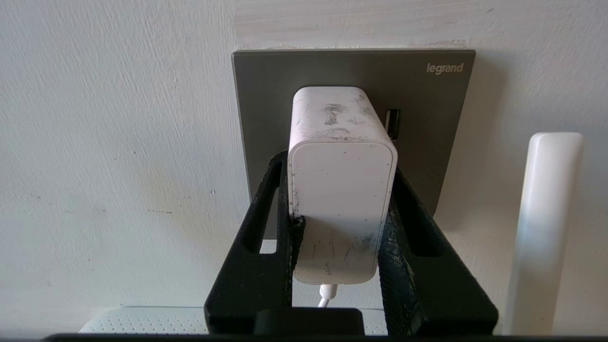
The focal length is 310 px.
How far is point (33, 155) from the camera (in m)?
0.15
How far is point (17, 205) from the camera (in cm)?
17.0
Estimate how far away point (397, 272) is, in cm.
8.3
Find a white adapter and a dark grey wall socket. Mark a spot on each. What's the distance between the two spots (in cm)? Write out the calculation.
White adapter: pixel (343, 152), depth ≈ 8.7 cm
Dark grey wall socket: pixel (412, 81), depth ≈ 12.1 cm
Offset across the image ≈ 4.4 cm
Depth offset = 12.1 − 8.7 = 3.4 cm
Total distance = √(offset across the image² + depth offset²) = √(4.4² + 3.4²) = 5.6 cm
